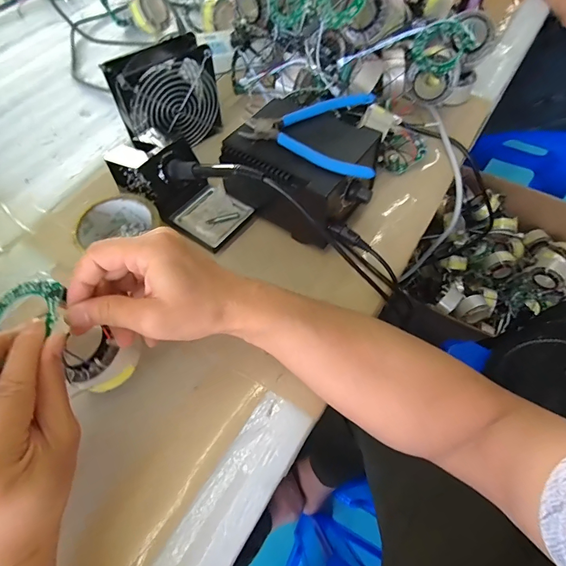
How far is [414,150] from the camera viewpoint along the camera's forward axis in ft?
1.56

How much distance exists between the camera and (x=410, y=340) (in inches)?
12.84

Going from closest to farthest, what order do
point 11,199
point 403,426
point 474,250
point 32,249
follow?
1. point 403,426
2. point 32,249
3. point 11,199
4. point 474,250

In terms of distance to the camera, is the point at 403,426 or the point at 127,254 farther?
the point at 403,426

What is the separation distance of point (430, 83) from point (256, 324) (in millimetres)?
483

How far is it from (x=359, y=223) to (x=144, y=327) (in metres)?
0.28

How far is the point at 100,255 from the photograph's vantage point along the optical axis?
0.26m

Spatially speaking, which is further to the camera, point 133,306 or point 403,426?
point 403,426

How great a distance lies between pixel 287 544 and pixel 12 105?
102.6 centimetres

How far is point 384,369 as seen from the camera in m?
0.30

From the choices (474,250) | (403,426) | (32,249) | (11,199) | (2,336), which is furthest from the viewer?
(474,250)

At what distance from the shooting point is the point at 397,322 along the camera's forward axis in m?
0.57

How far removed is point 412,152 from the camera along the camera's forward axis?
1.552 feet

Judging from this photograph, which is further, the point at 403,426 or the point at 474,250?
the point at 474,250

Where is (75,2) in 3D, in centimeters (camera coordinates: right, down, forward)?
(-40.4, -54.5, 71.6)

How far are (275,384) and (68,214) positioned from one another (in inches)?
13.22

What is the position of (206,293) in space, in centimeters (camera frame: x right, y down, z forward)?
(-5.6, 0.7, 26.9)

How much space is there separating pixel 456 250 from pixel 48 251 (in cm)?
81.9

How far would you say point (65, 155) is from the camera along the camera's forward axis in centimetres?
51.1

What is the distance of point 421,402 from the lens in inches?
11.60

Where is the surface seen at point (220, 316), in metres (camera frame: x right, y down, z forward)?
(-0.047, 0.025, 0.275)

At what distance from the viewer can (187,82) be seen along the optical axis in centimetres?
44.2

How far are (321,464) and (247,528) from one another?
0.57 m
